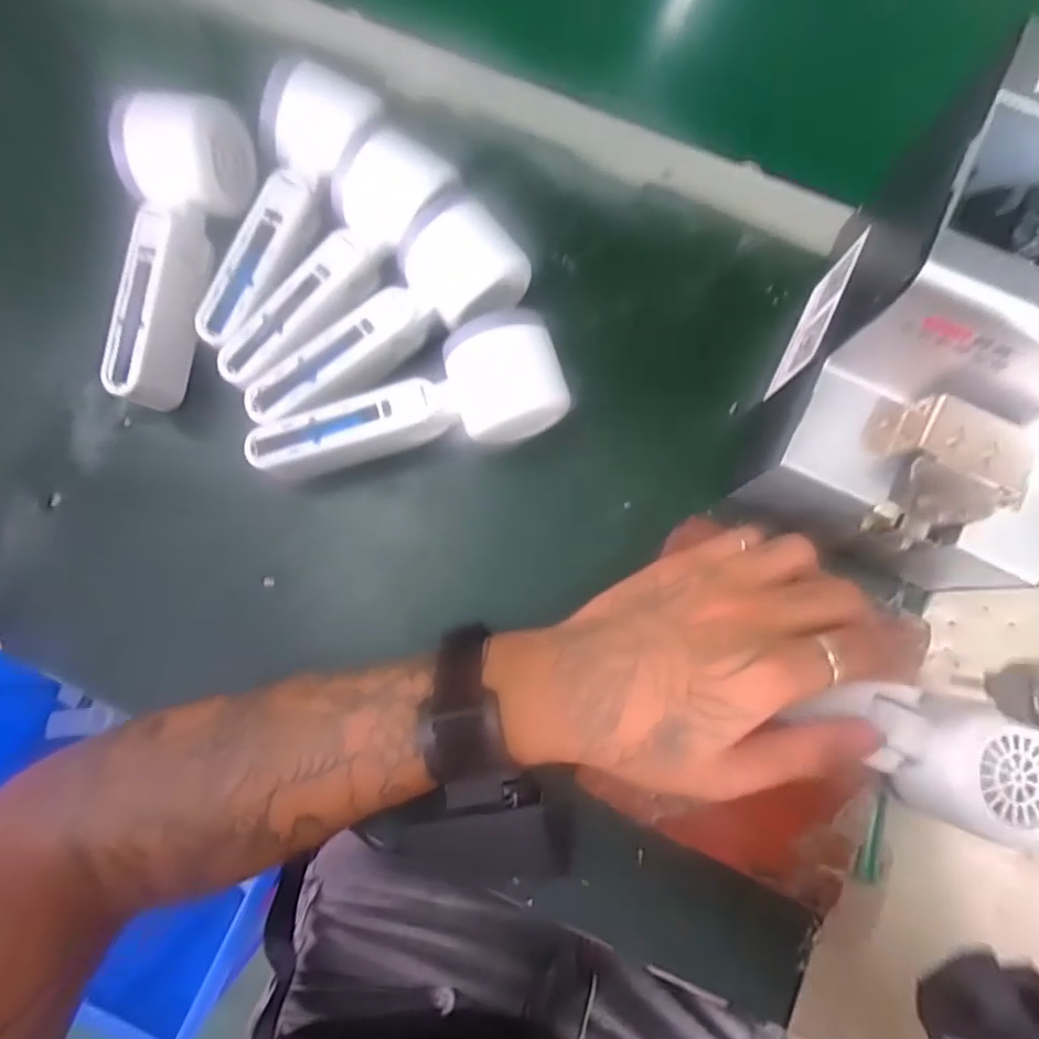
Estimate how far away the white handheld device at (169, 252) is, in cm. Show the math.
Edge pixels: (180, 92), (169, 412)
Real size ≈ 17.2 cm
Size in pixels = √((180 − 169)² + (412 − 92)²) = 320 px
Focal length ≈ 620 px
Depth = focal length × real size / size in pixels = 620 × 17.2 / 320 = 33.3 cm
